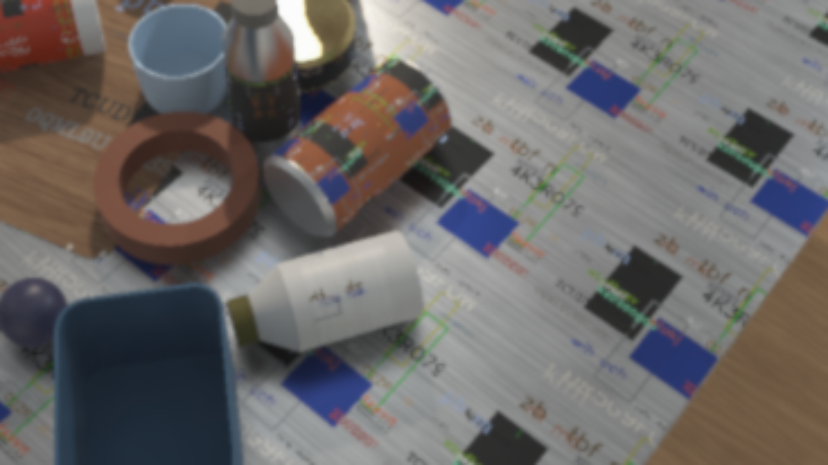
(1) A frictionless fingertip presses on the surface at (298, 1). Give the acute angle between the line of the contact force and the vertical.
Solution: ~0 degrees
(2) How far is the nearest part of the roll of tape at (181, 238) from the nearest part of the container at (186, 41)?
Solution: ~0.9 cm
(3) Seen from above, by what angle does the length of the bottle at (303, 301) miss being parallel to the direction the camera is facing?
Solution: ~67 degrees
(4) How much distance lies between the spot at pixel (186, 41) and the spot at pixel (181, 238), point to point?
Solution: ~17.8 cm
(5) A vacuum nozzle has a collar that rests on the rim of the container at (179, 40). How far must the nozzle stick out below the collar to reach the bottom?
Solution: ~4.6 cm
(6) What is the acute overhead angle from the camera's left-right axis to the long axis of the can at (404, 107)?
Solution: ~48 degrees
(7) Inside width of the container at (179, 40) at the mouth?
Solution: ~6.6 cm
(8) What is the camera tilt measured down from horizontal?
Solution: ~58 degrees
